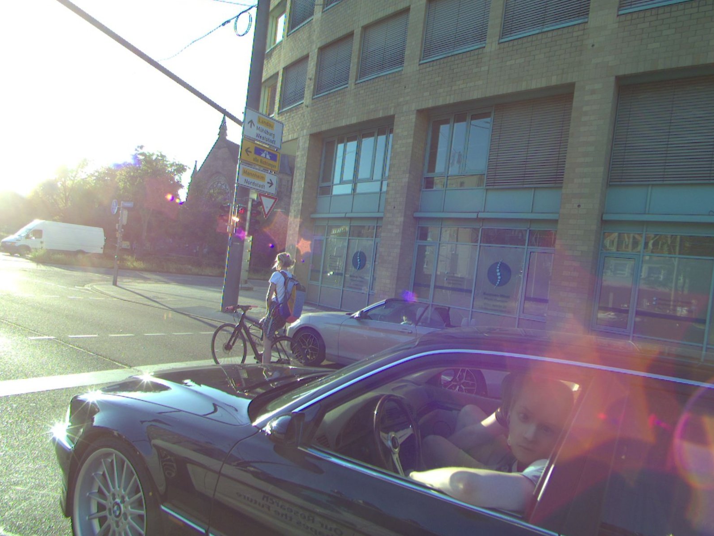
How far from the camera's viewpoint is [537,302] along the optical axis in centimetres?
1241

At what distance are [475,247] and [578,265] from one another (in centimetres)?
312

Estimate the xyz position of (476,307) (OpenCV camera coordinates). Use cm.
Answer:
(359, 117, 1348)

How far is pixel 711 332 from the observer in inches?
407

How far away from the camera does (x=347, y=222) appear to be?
17270mm

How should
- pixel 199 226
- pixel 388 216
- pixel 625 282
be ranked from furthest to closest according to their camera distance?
pixel 199 226, pixel 388 216, pixel 625 282

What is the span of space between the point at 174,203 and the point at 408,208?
52316 millimetres

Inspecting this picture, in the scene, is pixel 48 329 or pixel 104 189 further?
pixel 104 189

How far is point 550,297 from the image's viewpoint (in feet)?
37.7

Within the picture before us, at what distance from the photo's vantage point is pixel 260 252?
2990 inches

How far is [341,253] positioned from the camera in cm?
1748

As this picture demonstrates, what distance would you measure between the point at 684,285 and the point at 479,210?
533 centimetres

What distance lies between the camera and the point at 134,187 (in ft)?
155

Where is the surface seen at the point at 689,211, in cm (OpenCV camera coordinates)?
(774, -125, 1072)

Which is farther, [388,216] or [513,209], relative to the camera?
[388,216]

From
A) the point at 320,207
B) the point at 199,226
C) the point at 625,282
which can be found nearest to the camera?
the point at 625,282

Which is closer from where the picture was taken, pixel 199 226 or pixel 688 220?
pixel 688 220

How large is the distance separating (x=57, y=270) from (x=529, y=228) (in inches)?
881

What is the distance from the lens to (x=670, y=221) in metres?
10.6

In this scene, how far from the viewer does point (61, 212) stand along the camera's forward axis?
252ft

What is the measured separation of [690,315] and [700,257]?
11.0 feet

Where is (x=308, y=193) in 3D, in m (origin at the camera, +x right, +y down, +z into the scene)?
(-2.07, -3.00, 18.50)

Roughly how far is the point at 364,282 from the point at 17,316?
10.7 meters
